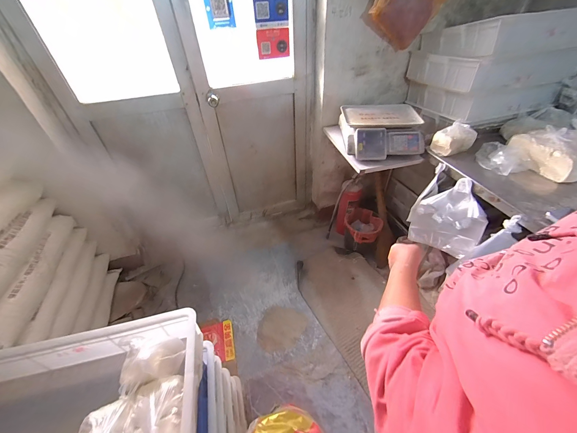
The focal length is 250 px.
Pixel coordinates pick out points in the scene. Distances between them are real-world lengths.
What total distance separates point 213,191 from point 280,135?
57.6 centimetres

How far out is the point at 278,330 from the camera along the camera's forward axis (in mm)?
1303

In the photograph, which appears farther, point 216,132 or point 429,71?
point 216,132

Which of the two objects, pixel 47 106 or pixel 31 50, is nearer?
pixel 31 50

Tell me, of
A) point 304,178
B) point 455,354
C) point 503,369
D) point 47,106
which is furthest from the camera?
point 304,178

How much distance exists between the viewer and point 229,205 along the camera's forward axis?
1.723 meters

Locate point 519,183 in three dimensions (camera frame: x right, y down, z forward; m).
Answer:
(0.884, -0.127, 0.945)

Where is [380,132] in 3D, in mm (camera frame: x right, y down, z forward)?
(412, -378, 1111)

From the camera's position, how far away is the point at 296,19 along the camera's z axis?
115.9 centimetres

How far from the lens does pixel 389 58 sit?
51.47 inches

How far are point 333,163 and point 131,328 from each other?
4.508 ft

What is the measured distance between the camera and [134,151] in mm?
1309

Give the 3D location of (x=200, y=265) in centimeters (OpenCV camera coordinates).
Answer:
(-60.6, 33.9, 170.0)

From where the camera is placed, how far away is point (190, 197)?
1.611 meters

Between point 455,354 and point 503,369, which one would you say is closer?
point 503,369

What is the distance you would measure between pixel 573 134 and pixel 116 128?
6.562ft

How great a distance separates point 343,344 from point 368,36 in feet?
4.933

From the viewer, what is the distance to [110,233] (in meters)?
1.433

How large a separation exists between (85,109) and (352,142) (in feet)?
3.940

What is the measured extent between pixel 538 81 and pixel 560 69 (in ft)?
0.333

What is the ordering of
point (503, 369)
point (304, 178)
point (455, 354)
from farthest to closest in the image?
point (304, 178) → point (455, 354) → point (503, 369)

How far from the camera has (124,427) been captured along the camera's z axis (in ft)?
1.551

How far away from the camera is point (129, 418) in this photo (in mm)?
485
